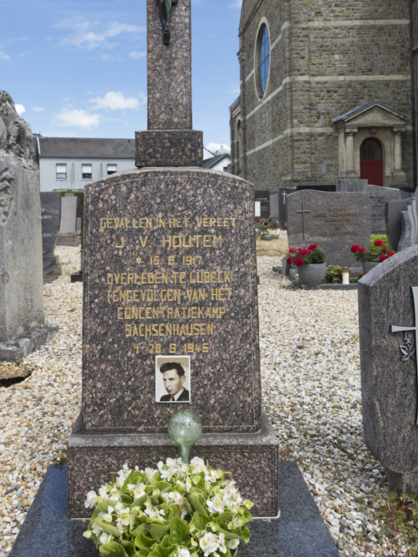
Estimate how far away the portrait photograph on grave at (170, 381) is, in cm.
261.9
